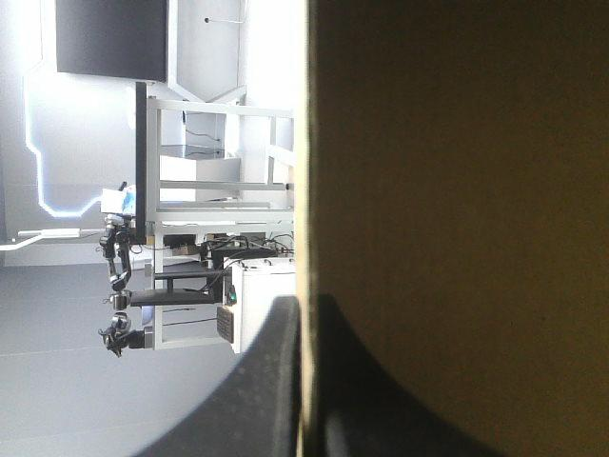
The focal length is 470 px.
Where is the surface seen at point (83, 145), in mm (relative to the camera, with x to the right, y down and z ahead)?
(-2020, -558, 4407)

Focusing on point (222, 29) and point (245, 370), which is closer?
point (245, 370)

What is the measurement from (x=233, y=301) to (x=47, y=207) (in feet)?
9.554

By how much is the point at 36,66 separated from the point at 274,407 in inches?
191.67

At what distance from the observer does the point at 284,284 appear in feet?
7.888

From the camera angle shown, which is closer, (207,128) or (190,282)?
(190,282)

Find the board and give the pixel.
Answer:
(457,190)

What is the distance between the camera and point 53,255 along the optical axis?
4693 millimetres

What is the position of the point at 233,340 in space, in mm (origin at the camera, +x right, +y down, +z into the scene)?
(-344, 696, 2424)

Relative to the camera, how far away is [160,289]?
2.597 metres

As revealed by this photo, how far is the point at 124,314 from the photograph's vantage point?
9.337 feet

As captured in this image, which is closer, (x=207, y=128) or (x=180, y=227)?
(x=180, y=227)

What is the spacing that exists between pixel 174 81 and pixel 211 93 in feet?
1.164

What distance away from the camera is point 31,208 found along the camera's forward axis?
14.546 feet

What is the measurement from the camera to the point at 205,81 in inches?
176.94

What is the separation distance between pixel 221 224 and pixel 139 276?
0.562 metres

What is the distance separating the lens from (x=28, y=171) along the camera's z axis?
171.21 inches

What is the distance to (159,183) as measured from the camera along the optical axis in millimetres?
2343
